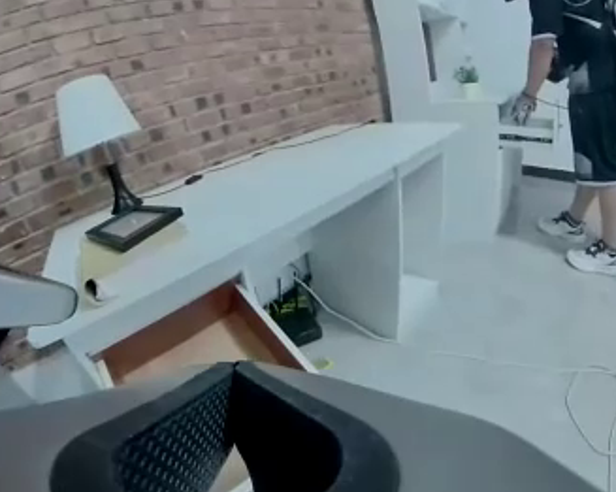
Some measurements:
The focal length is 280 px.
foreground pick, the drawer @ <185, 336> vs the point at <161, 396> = point at <161, 396>
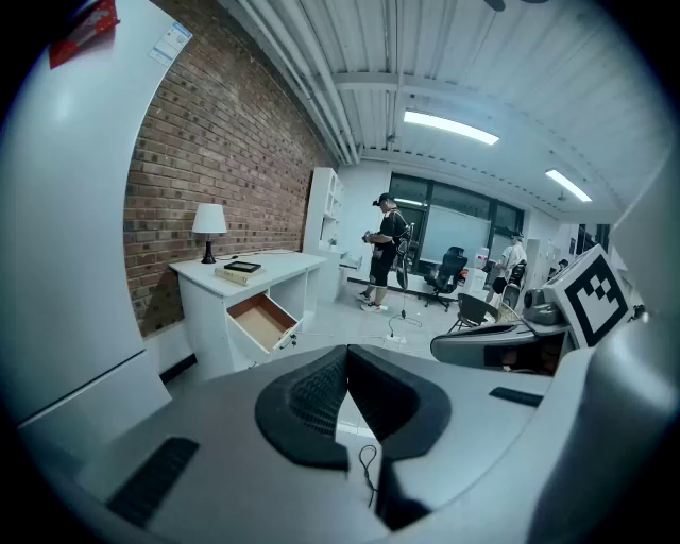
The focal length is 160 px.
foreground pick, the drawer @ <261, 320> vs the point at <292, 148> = drawer @ <261, 320>
